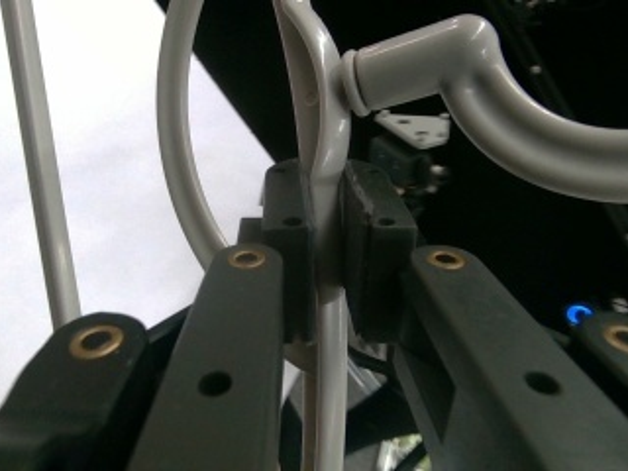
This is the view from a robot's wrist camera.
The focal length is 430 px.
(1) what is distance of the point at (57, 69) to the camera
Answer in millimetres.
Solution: 401 millimetres
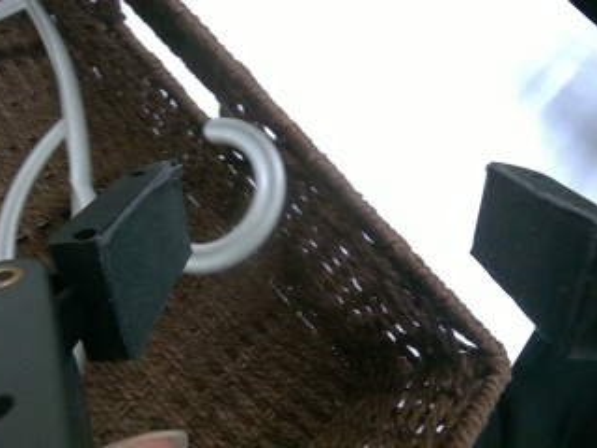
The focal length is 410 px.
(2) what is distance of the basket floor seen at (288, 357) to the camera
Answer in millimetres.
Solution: 235 millimetres
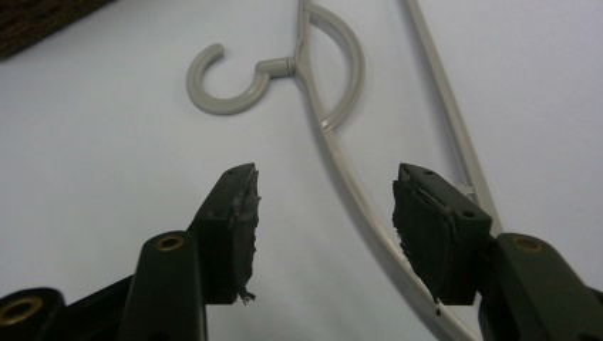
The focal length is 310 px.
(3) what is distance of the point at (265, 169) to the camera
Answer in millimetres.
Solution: 213 millimetres
